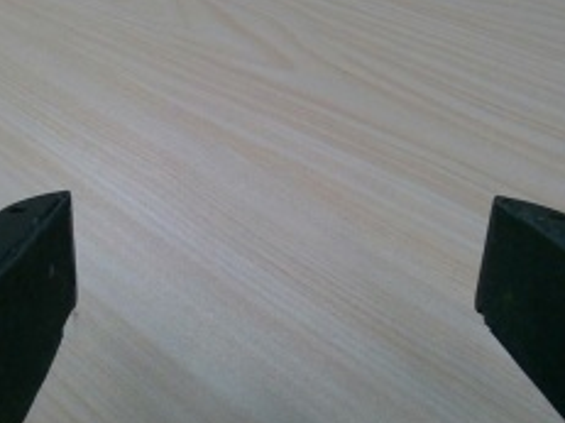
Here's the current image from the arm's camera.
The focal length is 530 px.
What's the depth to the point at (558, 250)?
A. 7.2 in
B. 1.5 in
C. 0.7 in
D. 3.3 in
D. 3.3 in
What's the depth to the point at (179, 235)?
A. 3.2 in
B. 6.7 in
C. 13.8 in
B. 6.7 in
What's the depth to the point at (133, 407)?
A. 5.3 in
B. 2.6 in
A. 5.3 in
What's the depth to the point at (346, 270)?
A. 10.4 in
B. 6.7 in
B. 6.7 in
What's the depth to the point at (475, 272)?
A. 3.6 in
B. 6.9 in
B. 6.9 in
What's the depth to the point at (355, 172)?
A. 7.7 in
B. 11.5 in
A. 7.7 in
